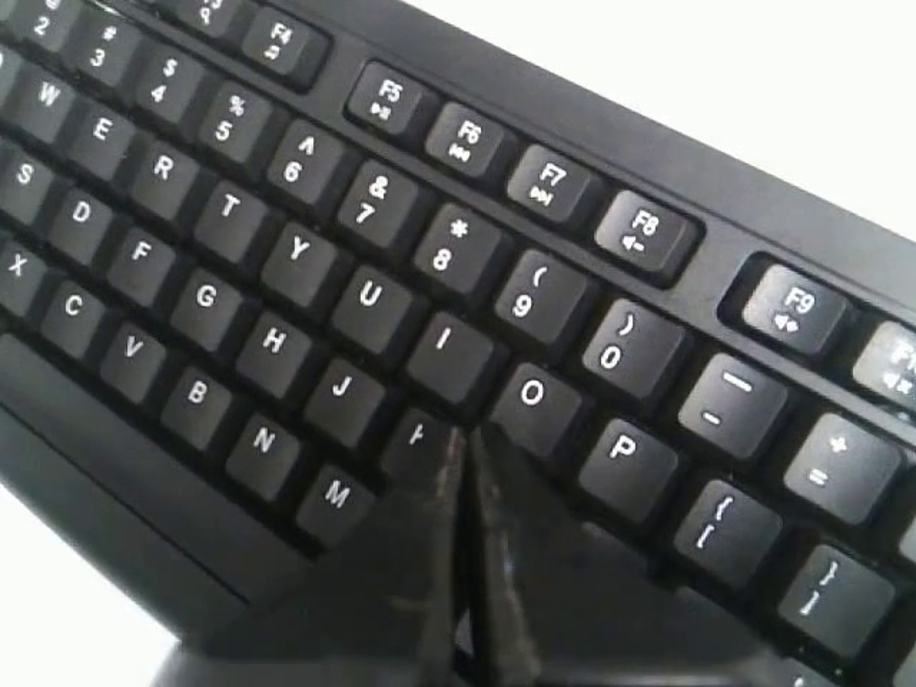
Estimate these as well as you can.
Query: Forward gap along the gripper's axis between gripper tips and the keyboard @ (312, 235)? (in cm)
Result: Approx. 4.4 cm.
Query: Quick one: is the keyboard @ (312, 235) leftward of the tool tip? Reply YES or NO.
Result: YES.
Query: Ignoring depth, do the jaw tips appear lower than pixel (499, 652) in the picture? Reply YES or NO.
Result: NO.
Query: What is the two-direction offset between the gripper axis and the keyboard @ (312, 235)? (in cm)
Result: Left: 3.1 cm, up: 3.7 cm.
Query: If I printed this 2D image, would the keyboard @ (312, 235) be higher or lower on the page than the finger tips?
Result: Higher.
